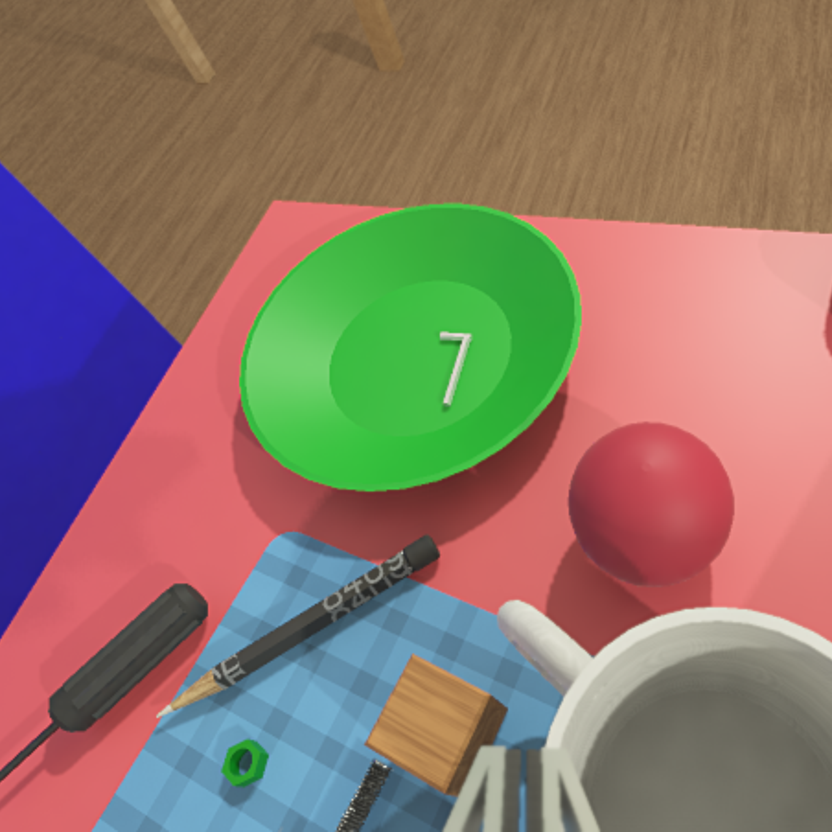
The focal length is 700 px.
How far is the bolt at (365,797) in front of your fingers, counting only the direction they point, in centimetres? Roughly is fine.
8

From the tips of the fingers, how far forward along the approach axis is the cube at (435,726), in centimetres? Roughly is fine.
8

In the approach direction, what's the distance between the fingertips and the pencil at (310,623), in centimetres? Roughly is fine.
13

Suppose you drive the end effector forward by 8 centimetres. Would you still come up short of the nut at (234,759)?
Yes

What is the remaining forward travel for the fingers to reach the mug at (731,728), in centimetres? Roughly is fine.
9

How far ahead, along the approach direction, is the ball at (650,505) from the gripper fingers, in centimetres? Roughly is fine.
11

